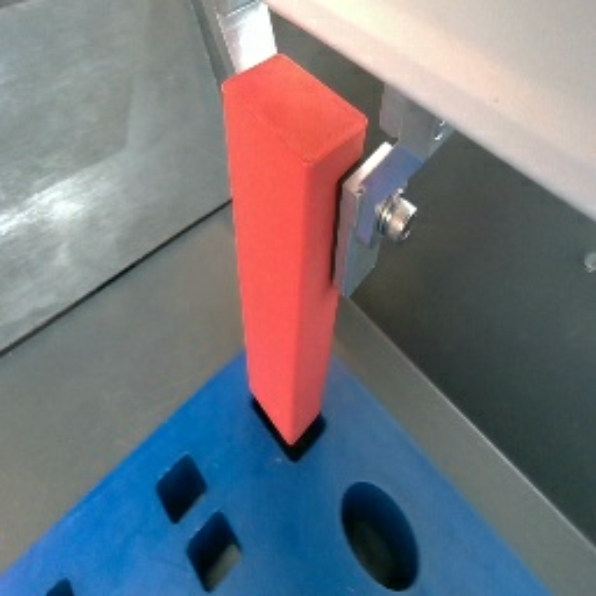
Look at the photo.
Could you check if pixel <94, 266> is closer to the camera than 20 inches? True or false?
True

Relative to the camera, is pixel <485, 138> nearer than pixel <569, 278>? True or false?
True

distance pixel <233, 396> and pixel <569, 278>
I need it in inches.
8.1

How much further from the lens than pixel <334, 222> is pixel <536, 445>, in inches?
4.7

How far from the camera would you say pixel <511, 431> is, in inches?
9.8

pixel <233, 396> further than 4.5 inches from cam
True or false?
True

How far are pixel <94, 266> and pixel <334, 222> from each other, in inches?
11.9

